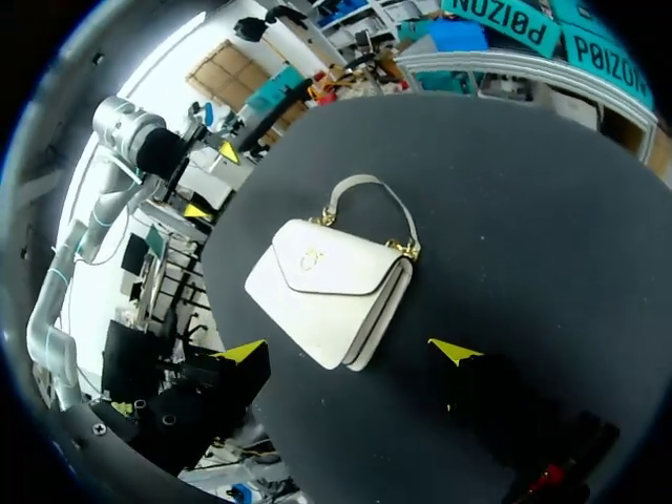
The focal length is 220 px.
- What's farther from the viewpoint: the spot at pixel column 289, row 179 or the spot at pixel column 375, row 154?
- The spot at pixel column 289, row 179
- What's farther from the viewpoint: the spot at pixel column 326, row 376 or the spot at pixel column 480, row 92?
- The spot at pixel column 480, row 92
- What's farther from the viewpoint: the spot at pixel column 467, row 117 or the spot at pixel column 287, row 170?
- The spot at pixel column 287, row 170
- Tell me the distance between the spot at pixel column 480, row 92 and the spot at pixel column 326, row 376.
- ~1241mm
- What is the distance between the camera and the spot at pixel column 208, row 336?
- ~1935mm
